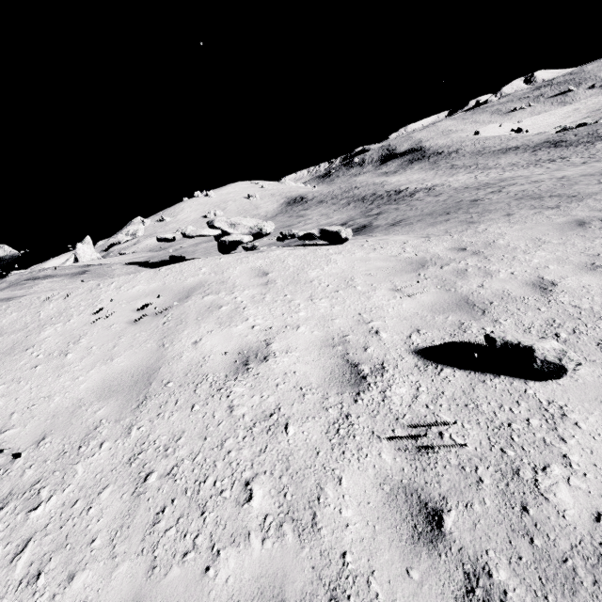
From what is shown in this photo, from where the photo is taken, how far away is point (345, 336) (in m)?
3.72

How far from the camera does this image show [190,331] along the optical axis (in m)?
3.88

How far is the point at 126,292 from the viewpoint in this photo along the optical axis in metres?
5.20

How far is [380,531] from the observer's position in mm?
1878

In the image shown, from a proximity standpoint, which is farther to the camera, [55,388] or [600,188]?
[600,188]

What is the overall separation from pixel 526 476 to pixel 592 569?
513 mm

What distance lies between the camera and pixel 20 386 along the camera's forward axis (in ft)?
11.8

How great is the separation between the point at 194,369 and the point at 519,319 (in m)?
3.89

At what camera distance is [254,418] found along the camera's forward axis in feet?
8.63

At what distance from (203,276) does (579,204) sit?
10124mm

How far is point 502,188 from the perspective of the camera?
18688mm

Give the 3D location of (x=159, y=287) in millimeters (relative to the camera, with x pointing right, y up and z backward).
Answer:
(-2449, 236, -5207)

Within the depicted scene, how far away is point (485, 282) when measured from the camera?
15.7 ft

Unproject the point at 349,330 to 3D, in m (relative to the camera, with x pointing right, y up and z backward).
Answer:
(0.62, -0.38, -3.83)

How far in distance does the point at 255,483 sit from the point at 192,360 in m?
1.66

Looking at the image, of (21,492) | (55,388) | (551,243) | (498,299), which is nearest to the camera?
(21,492)

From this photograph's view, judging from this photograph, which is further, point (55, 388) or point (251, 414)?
point (55, 388)

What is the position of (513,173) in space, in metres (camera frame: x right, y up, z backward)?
(28.78, 17.29, -40.84)

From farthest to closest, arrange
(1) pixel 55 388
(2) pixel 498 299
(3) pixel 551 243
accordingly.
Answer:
(3) pixel 551 243 → (2) pixel 498 299 → (1) pixel 55 388

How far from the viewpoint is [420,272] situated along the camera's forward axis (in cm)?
551

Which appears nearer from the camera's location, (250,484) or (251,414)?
(250,484)

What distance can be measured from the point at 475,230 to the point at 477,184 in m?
31.6

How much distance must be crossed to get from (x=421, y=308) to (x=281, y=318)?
2.03 meters
